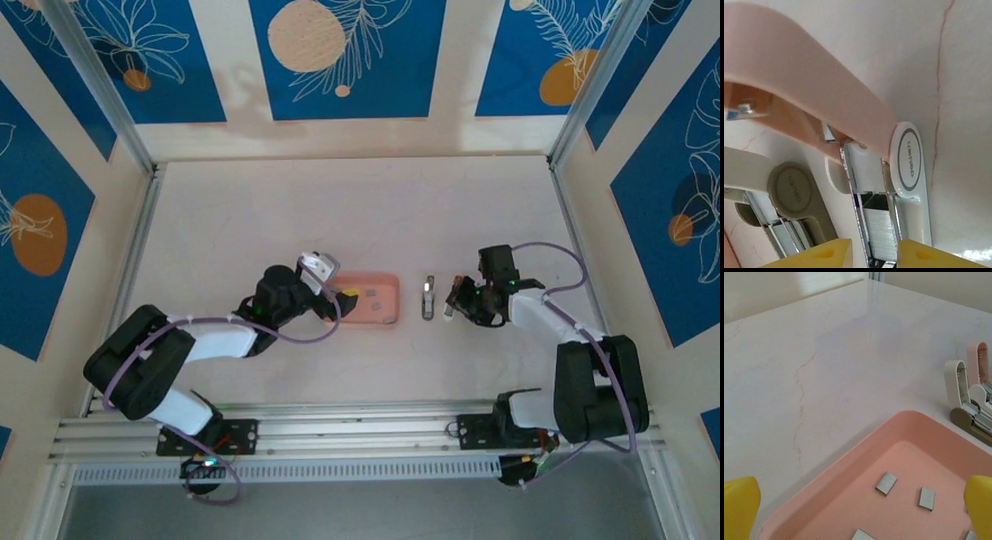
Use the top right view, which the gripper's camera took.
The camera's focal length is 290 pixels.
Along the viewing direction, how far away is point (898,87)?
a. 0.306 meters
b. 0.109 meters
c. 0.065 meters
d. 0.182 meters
b
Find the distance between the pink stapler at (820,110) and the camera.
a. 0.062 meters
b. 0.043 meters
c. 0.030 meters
a
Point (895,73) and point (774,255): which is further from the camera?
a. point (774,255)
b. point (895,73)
a
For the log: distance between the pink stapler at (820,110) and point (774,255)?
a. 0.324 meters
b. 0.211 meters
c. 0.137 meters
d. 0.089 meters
c
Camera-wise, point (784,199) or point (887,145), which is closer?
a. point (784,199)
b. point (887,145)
b
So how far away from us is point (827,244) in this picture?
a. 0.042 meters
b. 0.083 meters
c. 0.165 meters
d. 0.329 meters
b
